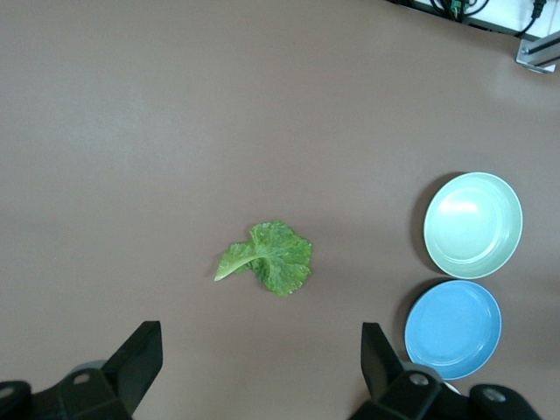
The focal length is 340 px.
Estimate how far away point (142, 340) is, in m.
0.131
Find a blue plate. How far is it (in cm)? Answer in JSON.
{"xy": [452, 329], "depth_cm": 65.7}
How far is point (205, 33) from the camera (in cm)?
54.8
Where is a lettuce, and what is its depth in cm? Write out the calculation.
Location: (267, 265)
Edges: (230, 246), (310, 265)
Size in pixels = sqrt((310 - 230)^2 + (265 - 246)^2) = 82 px
Actual size: about 14.4 cm
Distance from the camera = focal length * actual size / size in pixels = 340 * 14.4 / 82 = 59.7 cm
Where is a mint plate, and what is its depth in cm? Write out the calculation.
Location: (472, 224)
Edges: (473, 172), (473, 278)
Size in pixels = 278 - 172 = 106 px
Actual size: about 20.0 cm
Distance from the camera = focal length * actual size / size in pixels = 340 * 20.0 / 106 = 64.2 cm
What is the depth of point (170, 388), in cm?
60.5
